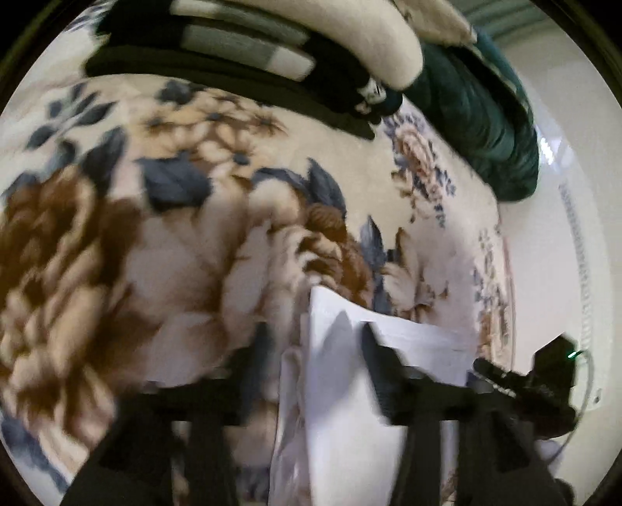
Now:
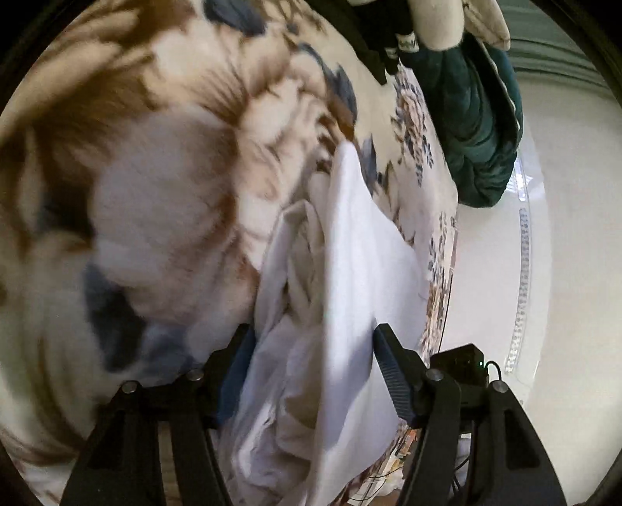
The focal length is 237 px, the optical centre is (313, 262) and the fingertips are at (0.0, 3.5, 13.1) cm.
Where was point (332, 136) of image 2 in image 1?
[319, 254]
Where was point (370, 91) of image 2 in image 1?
[357, 161]
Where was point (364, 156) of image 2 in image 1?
[364, 247]
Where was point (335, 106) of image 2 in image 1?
[315, 218]
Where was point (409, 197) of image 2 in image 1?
[433, 248]
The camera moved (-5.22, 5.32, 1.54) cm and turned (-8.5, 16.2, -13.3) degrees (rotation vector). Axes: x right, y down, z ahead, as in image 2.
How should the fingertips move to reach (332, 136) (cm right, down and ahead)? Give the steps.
Match in image 1: (319, 254)
Lens distortion: significant, but it mostly cancels in the depth
Corrected for the turn = (319, 254) rotated by (8.5, -16.2, 13.3) degrees = (257, 211)
Shift in x = 257 - 332 = -75 px
Pixels from centre = 257 - 313 = -56 px
Depth = (focal length × move right - pixels from centre × move ahead) / shift = (237 × (-5.22) - (-56) × 1.54) / (-75) = (-1237.14 - (-86.24)) / (-75) = -1150.9 / (-75) = 15.3 cm
Right of the camera ≈ 1.4 cm
Down from the camera ≈ -9.1 cm
From the fingertips = (right, down, depth) - fingertips = (1.4, -9.1, 15.3) - (0.0, 3.5, 13.1) = (1.4, -12.6, 2.2) cm
If I closed now, would that point be between the fingertips? no
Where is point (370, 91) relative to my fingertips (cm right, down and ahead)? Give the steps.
Match in image 1: (357, 161)
Lens distortion: too large to triangulate
Estimated depth ≈ 19.9 cm
Right of the camera ≈ 6.1 cm
Down from the camera ≈ -18.2 cm
From the fingertips = (right, down, depth) - fingertips = (6.1, -18.2, 19.9) - (0.0, 3.5, 13.1) = (6.1, -21.7, 6.8) cm
If I closed now, would that point be between the fingertips? no
